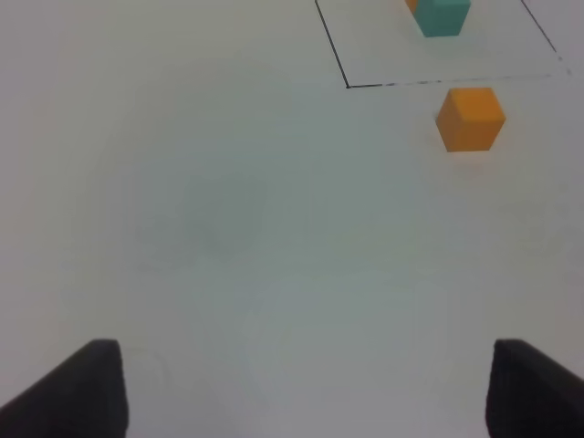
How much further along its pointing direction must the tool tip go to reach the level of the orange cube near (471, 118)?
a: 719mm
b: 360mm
b
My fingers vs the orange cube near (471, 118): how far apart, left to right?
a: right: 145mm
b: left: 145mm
a
